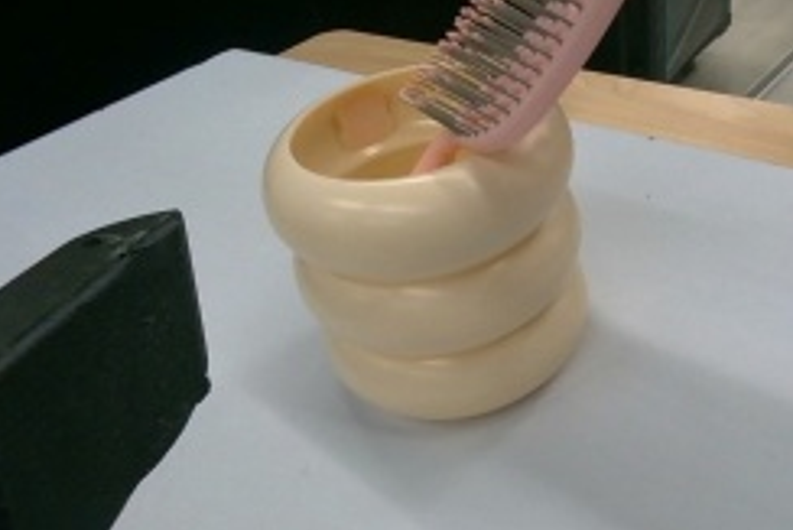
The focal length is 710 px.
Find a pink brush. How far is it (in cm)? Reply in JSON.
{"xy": [511, 53], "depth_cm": 18.0}
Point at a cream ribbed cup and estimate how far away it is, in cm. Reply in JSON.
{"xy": [437, 251], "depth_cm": 20.4}
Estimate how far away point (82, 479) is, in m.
0.068
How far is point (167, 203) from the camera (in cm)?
41.0
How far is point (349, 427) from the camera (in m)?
0.257
